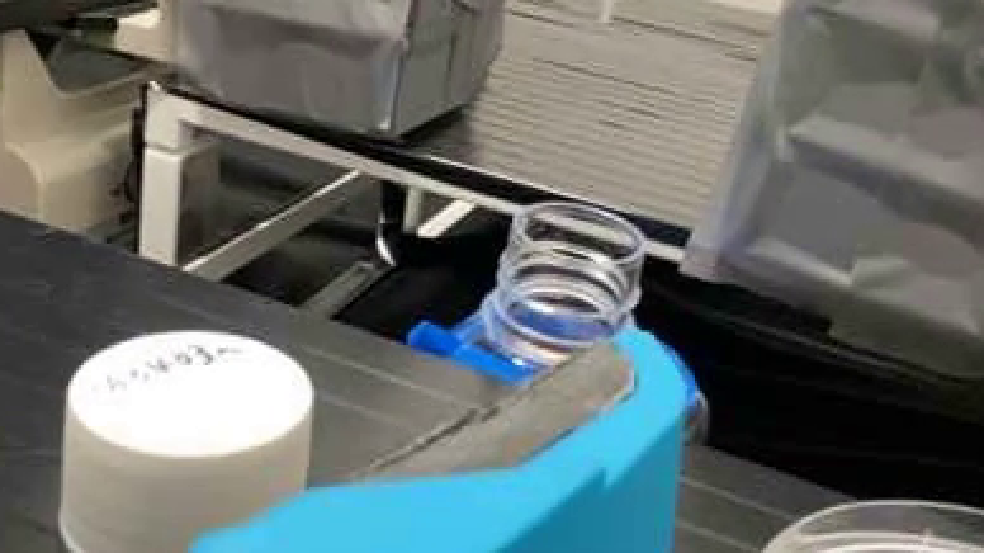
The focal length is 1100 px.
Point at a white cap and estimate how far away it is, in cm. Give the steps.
Position in the image: (183, 424)
Endpoints: (63, 444), (306, 461)
Apparent size = √((306 − 63)² + (461 − 444)²) = 244 px
Real size ≈ 3.7 cm
Distance = focal length × real size / apparent size = 1100 × 3.7 / 244 = 16.7 cm
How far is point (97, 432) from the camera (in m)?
0.166
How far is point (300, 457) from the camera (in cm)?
18.0
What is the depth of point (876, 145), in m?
0.301
